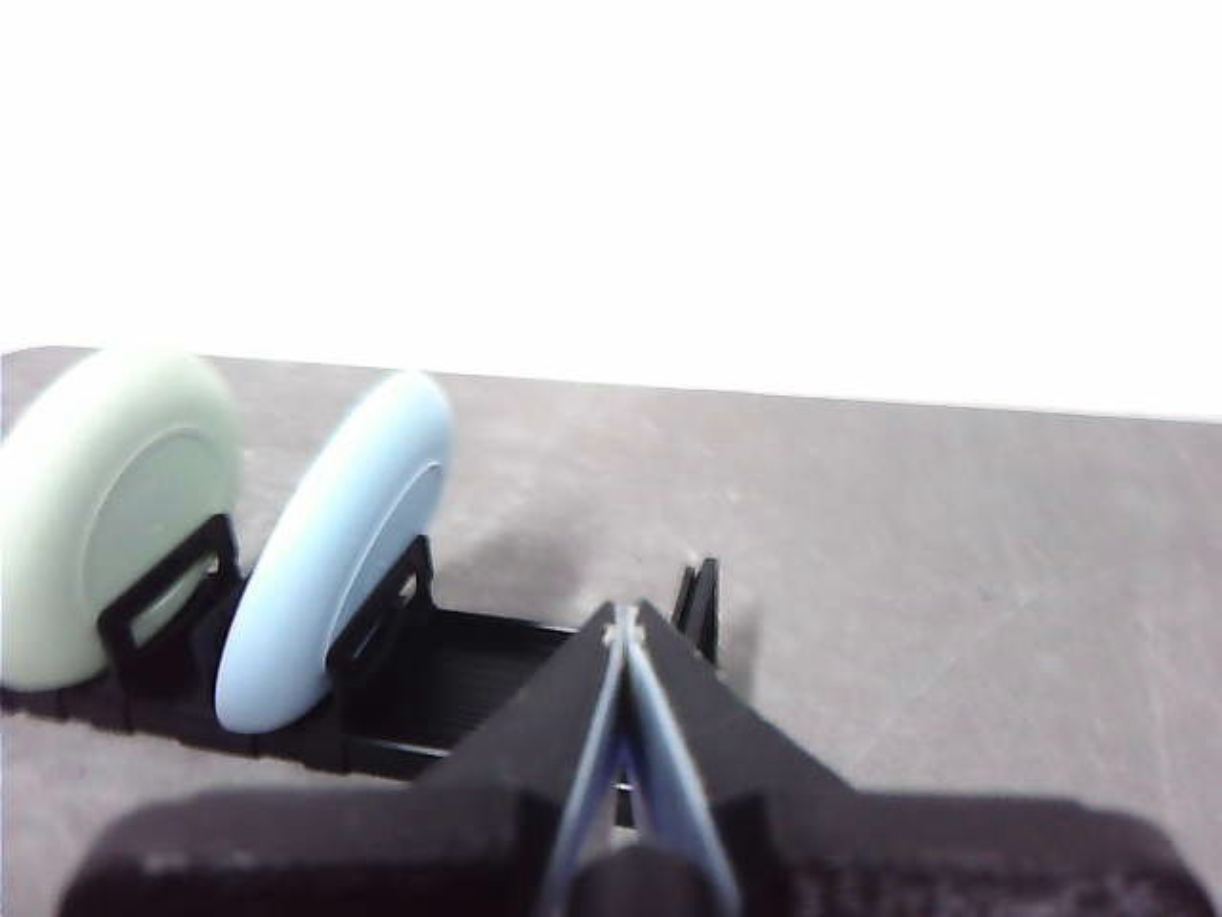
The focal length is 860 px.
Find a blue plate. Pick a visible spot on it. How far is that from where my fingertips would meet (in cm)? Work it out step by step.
Where the fingertips would meet: at (625, 622), depth ~ 13.4 cm
Blue plate: at (335, 554), depth ~ 36.1 cm
Ahead = object depth - fingertip depth = 36.1 - 13.4 = 22.7 cm
Right of the fingertips ~ -12.2 cm
Down from the fingertips ~ 1.6 cm
Straight-line distance = sqrt(ahead**2 + right**2 + down**2) = sqrt(22.7**2 + (-12.2)**2 + 1.6**2) = 25.8 cm
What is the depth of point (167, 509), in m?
0.48
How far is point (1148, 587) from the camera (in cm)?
55.2
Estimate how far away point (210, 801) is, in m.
0.06
